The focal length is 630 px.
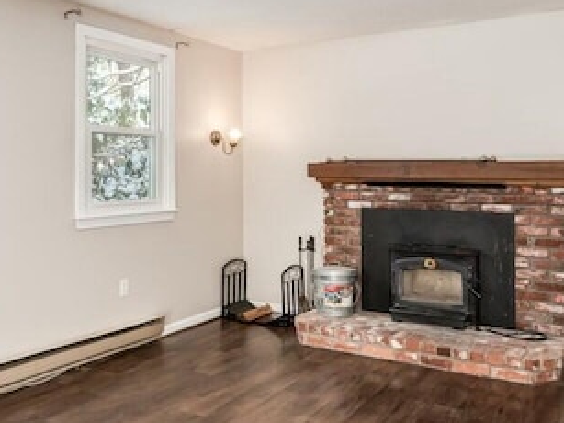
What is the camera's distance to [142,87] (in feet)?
16.2

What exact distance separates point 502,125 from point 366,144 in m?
1.10

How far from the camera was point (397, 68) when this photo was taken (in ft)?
17.0

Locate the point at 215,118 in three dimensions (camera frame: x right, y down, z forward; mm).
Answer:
(-594, -825, 5613)

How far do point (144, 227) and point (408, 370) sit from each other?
2.21 m

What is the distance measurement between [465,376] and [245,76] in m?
3.31

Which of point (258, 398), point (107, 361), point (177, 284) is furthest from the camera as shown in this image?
point (177, 284)

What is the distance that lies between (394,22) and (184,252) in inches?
97.7

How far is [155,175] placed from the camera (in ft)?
16.6

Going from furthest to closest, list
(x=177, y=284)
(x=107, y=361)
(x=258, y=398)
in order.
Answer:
(x=177, y=284)
(x=107, y=361)
(x=258, y=398)

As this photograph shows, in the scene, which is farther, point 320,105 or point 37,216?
point 320,105

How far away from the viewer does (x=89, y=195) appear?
4433mm

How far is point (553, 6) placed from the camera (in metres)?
4.42

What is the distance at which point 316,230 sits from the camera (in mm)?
5625

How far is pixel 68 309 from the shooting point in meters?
4.26

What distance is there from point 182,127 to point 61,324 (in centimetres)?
190

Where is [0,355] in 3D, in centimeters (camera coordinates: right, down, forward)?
(-171, 88, 380)

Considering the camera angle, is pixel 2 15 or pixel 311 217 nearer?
pixel 2 15

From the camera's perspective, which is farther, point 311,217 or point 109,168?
point 311,217

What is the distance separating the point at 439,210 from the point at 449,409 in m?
1.76

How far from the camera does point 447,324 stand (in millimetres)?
4688

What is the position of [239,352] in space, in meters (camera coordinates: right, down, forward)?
(-0.31, 1.03, 4.65)

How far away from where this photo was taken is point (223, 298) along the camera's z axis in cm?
575
